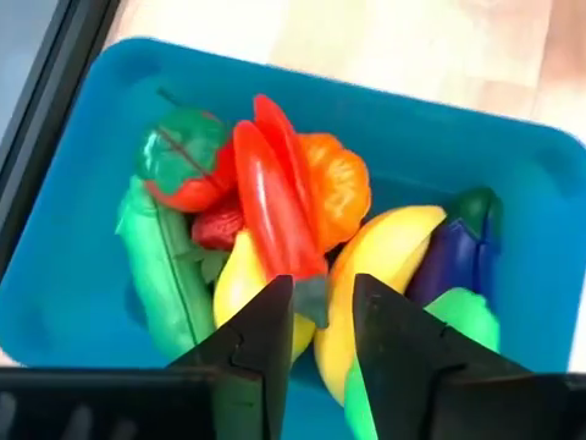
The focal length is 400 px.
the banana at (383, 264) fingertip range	4.3 cm.
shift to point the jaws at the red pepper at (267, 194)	Left by 1.8 cm and up by 1.9 cm.
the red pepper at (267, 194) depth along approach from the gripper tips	3.3 cm.
